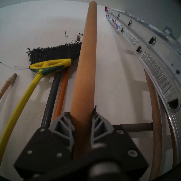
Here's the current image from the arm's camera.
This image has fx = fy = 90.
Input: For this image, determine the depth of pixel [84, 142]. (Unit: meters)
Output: Roughly 0.101 meters
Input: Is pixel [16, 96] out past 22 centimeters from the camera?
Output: Yes
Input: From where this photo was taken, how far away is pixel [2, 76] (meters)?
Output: Roughly 0.394 meters
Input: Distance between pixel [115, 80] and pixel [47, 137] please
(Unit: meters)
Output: Roughly 0.515 meters
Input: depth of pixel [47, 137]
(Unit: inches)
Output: Roughly 2.5 inches
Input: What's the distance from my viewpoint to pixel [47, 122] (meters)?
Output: Roughly 0.279 meters
